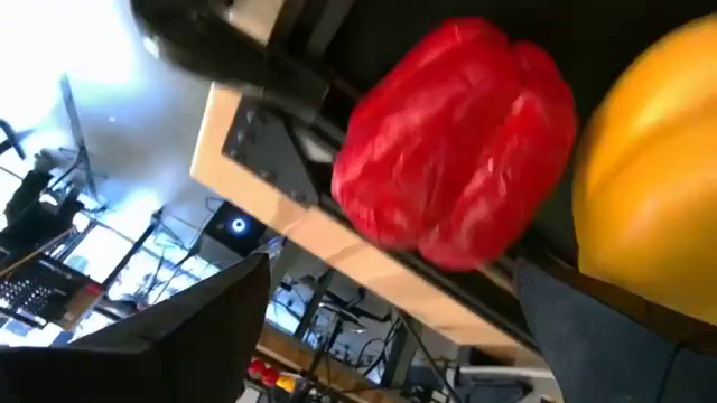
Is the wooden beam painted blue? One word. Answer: Unpainted
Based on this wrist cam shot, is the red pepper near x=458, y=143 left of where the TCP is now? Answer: no
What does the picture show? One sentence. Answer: A tilted close view from a gripper shows a red pepper beside a yellow rounded object, with a cluttered workspace in the background.
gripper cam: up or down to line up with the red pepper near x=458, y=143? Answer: up
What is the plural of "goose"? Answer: The plural of "goose" is "geese".
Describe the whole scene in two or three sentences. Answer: A shiny red bell pepper and a rounded yellow object sit against a dark surface, with dark gripper fingers at the bottom of the view. A light wooden beam with a black metal bracket runs diagonally across the picture. Behind it is a bright, cluttered room with equipment, cables and windows, seen at a tilt.
